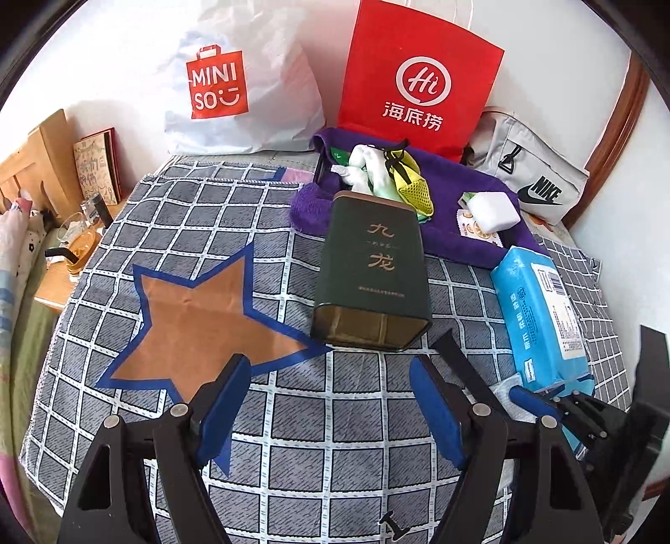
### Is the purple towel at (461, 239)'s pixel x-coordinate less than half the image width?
no

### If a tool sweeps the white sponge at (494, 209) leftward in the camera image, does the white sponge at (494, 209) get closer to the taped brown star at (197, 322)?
yes

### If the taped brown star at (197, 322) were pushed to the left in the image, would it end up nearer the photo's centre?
no

